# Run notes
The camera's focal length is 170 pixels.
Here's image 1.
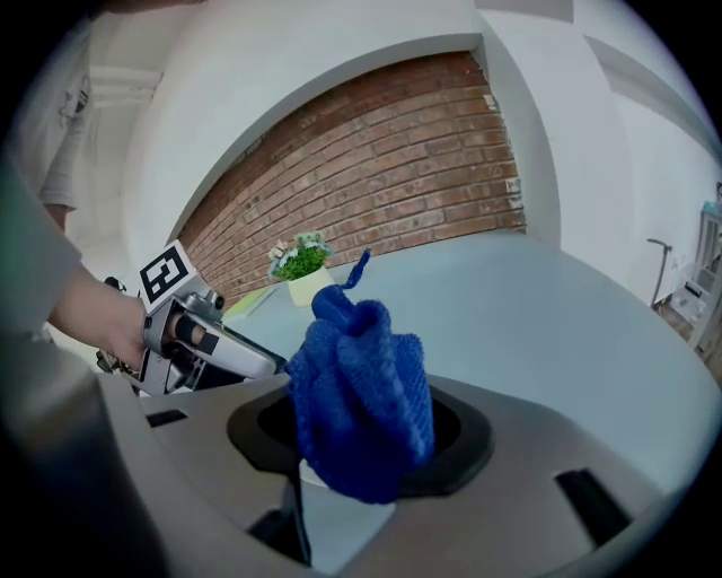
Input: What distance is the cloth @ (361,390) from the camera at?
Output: 67 millimetres.
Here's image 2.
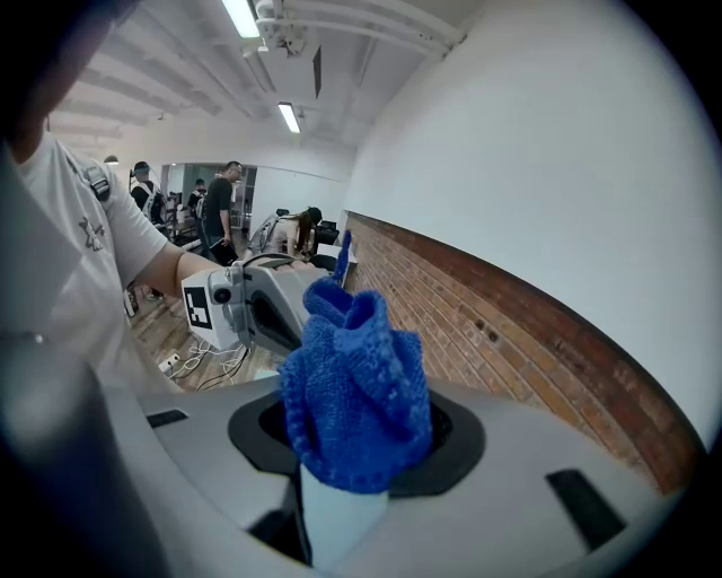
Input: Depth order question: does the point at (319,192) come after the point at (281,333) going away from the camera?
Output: Yes.
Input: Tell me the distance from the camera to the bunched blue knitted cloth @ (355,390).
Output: 71 millimetres.
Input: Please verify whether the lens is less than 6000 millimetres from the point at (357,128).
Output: Yes.
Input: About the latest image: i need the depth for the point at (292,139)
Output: 3263 millimetres.
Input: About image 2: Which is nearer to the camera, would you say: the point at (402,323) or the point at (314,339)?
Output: The point at (314,339).
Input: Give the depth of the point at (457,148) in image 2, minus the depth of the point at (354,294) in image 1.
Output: 144 millimetres.
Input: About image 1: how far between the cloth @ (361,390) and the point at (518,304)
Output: 259 millimetres.
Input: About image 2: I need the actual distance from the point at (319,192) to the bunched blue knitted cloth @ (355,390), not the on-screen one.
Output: 4580 millimetres.
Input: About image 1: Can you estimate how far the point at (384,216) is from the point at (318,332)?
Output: 594 millimetres.
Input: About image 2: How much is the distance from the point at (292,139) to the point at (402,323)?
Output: 4809 millimetres.
